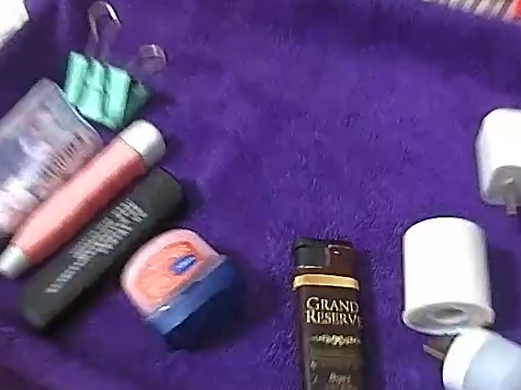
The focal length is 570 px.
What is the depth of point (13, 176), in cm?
20.6
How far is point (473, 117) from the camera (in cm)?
24.1
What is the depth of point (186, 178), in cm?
23.1
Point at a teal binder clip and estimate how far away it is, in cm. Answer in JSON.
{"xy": [101, 92], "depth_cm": 24.1}
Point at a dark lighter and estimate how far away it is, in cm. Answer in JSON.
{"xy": [332, 350], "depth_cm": 18.3}
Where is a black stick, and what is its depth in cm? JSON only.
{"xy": [107, 248], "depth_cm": 20.5}
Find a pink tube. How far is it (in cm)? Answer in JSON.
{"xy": [88, 196], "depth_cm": 21.6}
